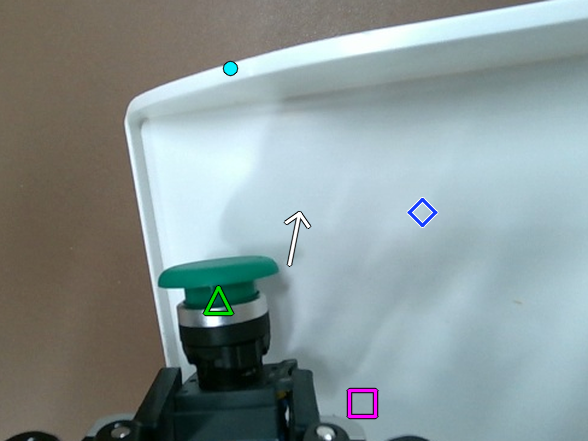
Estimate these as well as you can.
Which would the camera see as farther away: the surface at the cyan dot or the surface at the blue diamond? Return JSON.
{"value": "surface at the blue diamond"}
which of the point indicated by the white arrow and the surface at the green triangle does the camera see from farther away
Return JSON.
{"value": "point indicated by the white arrow"}
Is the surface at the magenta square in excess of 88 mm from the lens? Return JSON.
{"value": true}
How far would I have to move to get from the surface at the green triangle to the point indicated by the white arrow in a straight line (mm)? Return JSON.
{"value_mm": 61}
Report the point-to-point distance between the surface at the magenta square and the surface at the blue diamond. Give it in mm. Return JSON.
{"value_mm": 84}
